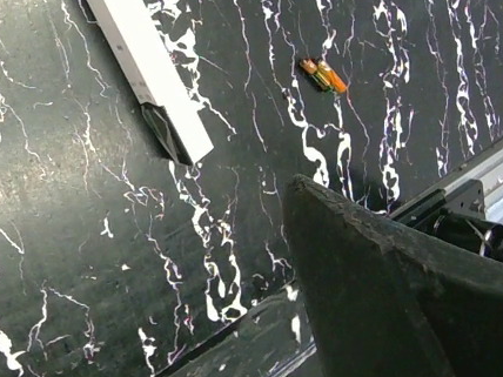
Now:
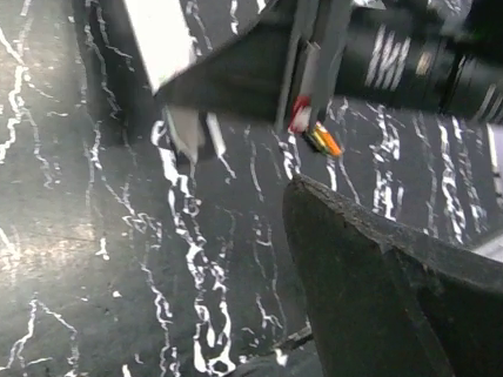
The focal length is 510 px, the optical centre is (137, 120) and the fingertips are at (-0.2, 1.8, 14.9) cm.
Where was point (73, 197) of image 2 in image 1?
[70, 185]
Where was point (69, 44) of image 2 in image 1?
[46, 27]
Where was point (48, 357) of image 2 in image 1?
[65, 335]
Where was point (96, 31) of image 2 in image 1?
[74, 6]
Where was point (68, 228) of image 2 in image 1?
[69, 215]
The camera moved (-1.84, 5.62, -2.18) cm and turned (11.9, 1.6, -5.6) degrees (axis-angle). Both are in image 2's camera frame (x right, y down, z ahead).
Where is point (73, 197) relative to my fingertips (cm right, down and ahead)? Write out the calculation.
Same point in image 1: (70, 185)
Lens distortion: small
Without the rotation = (70, 185) rotated by (-11.9, -1.6, 5.6) degrees = (40, 289)
Disparity in y = 289 − 197 = 92 px
Pixels from centre = 289 − 120 = 169 px
Depth = (focal length × move down − pixels from centre × move ahead) ÷ disparity = (510 × 5.62 − 169 × (-2.18)) ÷ 92 = (2866.2 − (-368.42)) ÷ 92 = 3234.62 ÷ 92 = 35.2 cm
Right of the camera = (x − centre x) × depth ÷ focal length = (73 − 137) × 35.2 ÷ 510 = -4.4 cm
Down from the camera = (y − centre y) × depth ÷ focal length = (197 − 120) × 35.2 ÷ 510 = 5.3 cm
From the fingertips = (right, down, depth) − fingertips = (-4.4, 5.3, 35.2) − (-0.2, 1.8, 14.9) = (-4.2, 3.5, 20.3) cm
Would the fingertips close on that exact spot? no
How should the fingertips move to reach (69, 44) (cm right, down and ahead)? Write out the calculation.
Same point in image 1: (46, 27)
Lens distortion: small
Without the rotation = (46, 27) rotated by (-11.9, -1.6, 5.6) degrees = (37, 125)
Disparity in y = 125 − 44 = 81 px
Pixels from centre = 125 − 120 = 5 px
Depth = (focal length × move down − pixels from centre × move ahead) ÷ disparity = (510 × 5.62 − 5 × (-2.18)) ÷ 81 = (2866.2 − (-10.9)) ÷ 81 = 2877.1 ÷ 81 = 35.5 cm
Right of the camera = (x − centre x) × depth ÷ focal length = (69 − 137) × 35.5 ÷ 510 = -4.7 cm
Down from the camera = (y − centre y) × depth ÷ focal length = (44 − 120) × 35.5 ÷ 510 = -5.3 cm
From the fingertips = (right, down, depth) − fingertips = (-4.7, -5.3, 35.5) − (-0.2, 1.8, 14.9) = (-4.5, -7.1, 20.6) cm
Would the fingertips close on that exact spot? no
